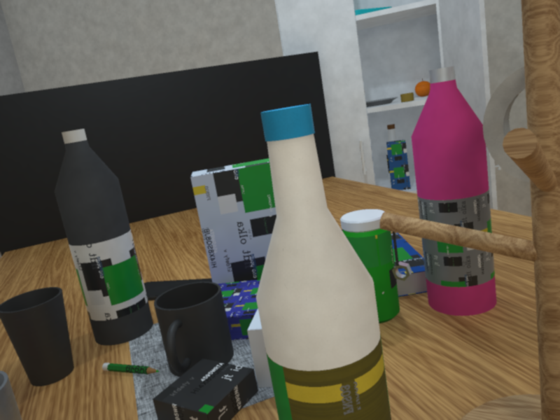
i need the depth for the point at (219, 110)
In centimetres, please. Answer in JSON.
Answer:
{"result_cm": 159.7}
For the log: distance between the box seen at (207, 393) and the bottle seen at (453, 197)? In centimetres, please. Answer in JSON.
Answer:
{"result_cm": 36.2}
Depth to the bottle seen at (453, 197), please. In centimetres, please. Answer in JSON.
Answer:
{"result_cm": 58.5}
